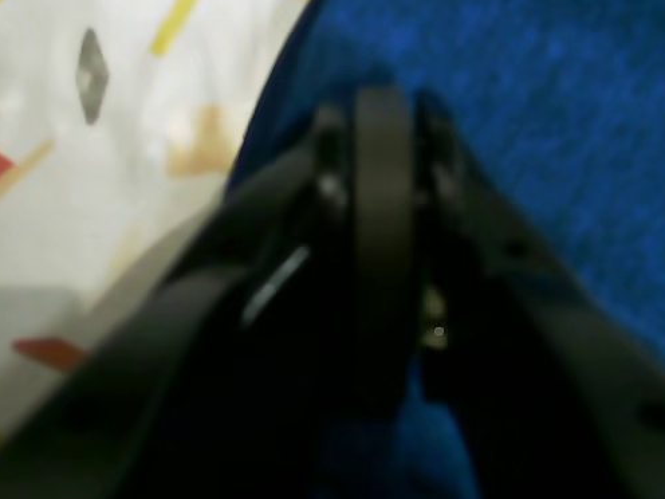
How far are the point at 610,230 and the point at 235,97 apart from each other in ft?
0.209

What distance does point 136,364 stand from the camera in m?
0.072

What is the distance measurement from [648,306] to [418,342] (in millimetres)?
40

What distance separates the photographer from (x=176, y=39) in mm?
116

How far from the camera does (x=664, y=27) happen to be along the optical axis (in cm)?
11.7

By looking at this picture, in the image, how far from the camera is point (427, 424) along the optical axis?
108 millimetres

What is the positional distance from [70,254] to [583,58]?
0.290 ft

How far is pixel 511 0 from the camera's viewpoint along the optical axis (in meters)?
0.119

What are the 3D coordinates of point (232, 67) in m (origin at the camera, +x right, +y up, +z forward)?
(-0.016, 0.029, 0.115)

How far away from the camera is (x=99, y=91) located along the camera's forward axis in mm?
115

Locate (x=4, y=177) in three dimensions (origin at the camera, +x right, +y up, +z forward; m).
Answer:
(-0.050, 0.011, 0.114)

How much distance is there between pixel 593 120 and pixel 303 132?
0.157 feet

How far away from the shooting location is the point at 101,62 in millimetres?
115

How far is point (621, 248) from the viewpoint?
0.377ft

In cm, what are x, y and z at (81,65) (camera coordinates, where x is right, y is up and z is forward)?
(-4.0, 2.9, 11.5)

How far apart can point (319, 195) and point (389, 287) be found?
1.6cm

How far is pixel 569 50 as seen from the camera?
0.118m

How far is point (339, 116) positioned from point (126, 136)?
3.3 centimetres
